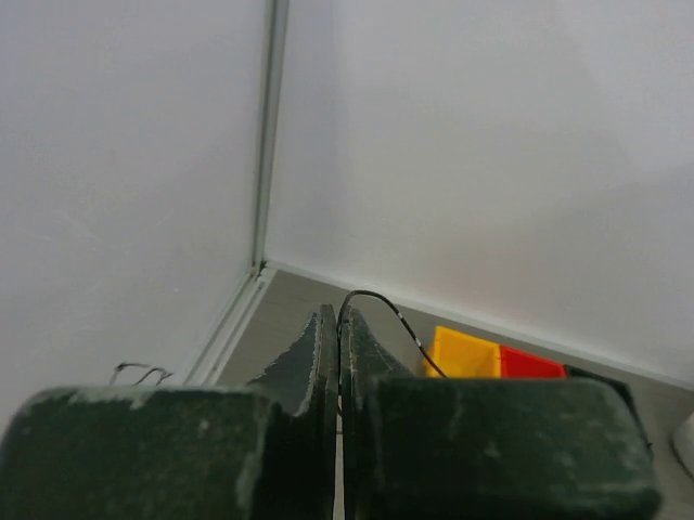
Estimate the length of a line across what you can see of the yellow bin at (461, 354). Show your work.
Physical span ≈ 12.2 cm
Opposite edges: (430, 346), (499, 368)
Span in the image = √((499 - 430)² + (368 - 346)²) = 72 px
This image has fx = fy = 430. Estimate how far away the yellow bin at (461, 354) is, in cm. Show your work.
Distance = focal length · physical span / span in the image = 430 · 12.2 / 72 = 72.9 cm
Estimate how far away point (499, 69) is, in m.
0.643
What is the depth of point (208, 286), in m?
0.735
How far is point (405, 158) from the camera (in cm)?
75.9
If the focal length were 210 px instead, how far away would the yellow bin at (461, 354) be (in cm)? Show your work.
Distance = focal length · physical span / span in the image = 210 · 12.2 / 72 = 35.6 cm
